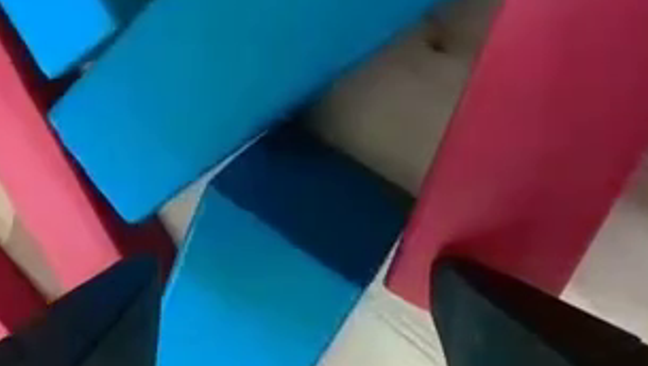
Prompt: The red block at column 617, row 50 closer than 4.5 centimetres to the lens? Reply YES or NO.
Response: NO

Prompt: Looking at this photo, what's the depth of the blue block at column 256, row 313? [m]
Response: 0.117 metres

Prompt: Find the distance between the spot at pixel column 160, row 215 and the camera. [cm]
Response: 15.3 centimetres

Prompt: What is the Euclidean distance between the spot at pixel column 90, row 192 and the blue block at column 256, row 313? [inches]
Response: 1.9 inches

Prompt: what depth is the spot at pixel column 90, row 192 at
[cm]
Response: 14.0 centimetres

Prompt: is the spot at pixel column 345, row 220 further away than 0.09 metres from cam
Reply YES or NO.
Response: YES

